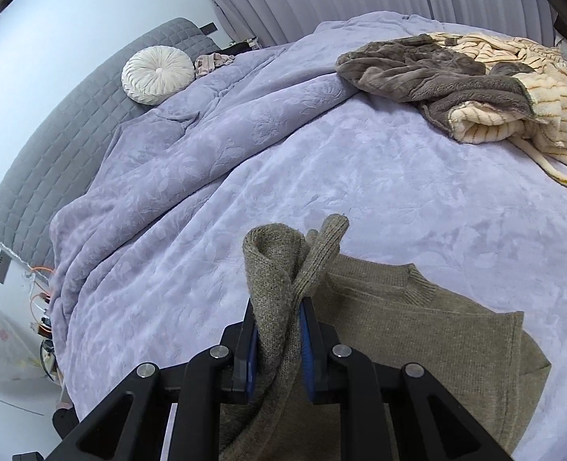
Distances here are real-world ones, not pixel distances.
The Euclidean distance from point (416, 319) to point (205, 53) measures 153.0 cm.
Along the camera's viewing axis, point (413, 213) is 24.1 cm out.
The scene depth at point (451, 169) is 24.3 cm.
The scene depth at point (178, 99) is 84.1 cm.
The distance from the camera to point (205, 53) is 107.6 cm.
